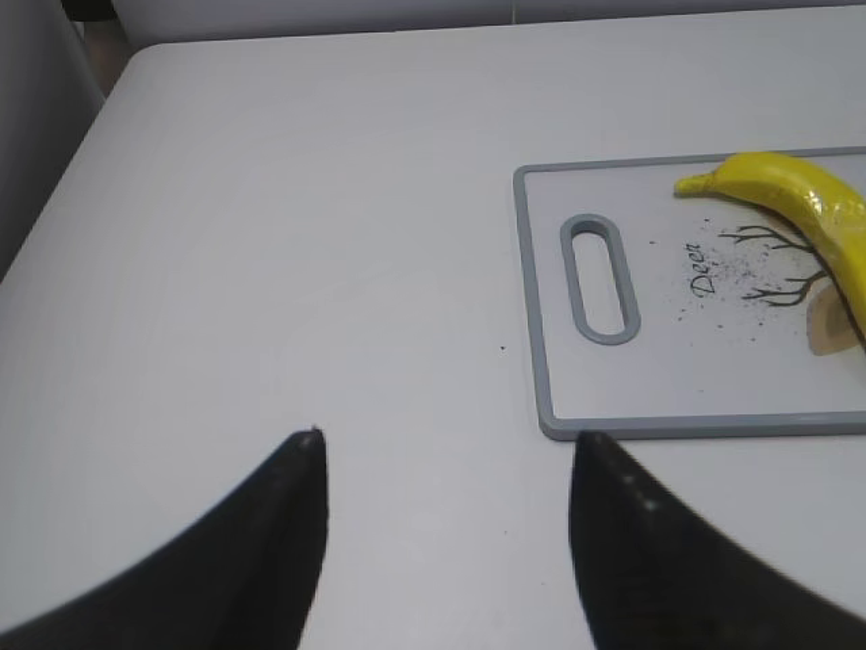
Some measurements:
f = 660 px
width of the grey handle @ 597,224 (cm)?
4.0 cm.
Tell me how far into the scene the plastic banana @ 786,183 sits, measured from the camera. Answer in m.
0.440 m.
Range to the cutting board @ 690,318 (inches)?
16.2 in.
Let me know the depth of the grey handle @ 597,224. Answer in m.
0.469 m.
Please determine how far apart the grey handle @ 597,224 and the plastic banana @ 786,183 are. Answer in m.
0.122 m.
